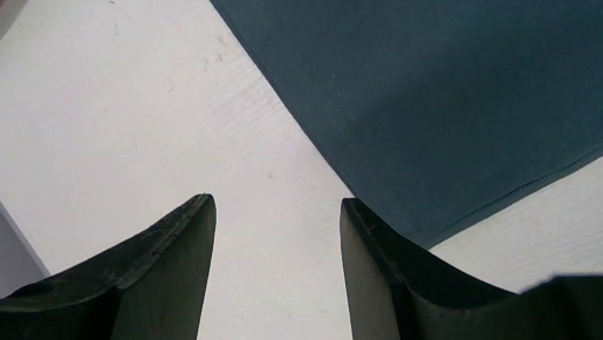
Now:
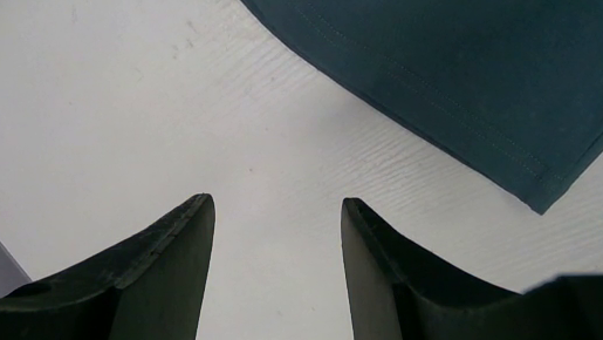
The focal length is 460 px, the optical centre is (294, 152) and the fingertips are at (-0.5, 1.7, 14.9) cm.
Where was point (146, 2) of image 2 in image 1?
[183, 20]
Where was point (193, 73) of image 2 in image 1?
[221, 84]
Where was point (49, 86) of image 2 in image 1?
[88, 93]
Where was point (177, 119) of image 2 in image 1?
[203, 126]
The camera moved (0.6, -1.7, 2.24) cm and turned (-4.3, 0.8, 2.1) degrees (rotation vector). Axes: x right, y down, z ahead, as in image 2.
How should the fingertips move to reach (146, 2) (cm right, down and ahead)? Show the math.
Same point in image 1: (183, 20)
Lens distortion: small
With the camera's turn undone = (183, 20) rotated by (4.3, -0.8, -2.1) degrees = (168, -14)
Disparity in x = 168 − 146 = 22 px
Pixels from centre = 168 − 294 = -126 px
Depth = (focal length × move right − pixels from centre × move ahead) / disparity = (460 × 0.6 − (-126) × 2.24) / 22 = (276 − (-282.24)) / 22 = 558.24 / 22 = 25.4 cm
Right of the camera = (x − centre x) × depth / focal length = (146 − 294) × 25.4 / 460 = -8.2 cm
Down from the camera = (y − centre y) × depth / focal length = (2 − 152) × 25.4 / 460 = -8.3 cm
Offset = (right, down, depth) − fingertips = (-8.2, -8.3, 25.4) − (-0.5, 1.7, 14.9) = (-7.7, -10.0, 10.5) cm
Would the fingertips close on that exact spot? no
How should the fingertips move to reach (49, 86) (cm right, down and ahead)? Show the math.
Same point in image 1: (88, 93)
Lens distortion: small
With the camera's turn undone = (88, 93) rotated by (4.3, -0.8, -2.1) degrees = (75, 65)
Disparity in x = 75 − 49 = 26 px
Pixels from centre = 75 − 294 = -219 px
Depth = (focal length × move right − pixels from centre × move ahead) / disparity = (460 × 0.6 − (-219) × 2.24) / 26 = (276 − (-490.56)) / 26 = 766.56 / 26 = 29.5 cm
Right of the camera ≈ -15.9 cm
Down from the camera ≈ -4.3 cm
Offset = (right, down, depth) − fingertips = (-15.9, -4.3, 29.5) − (-0.5, 1.7, 14.9) = (-15.4, -6.0, 14.6) cm
Would the fingertips close on that exact spot? no
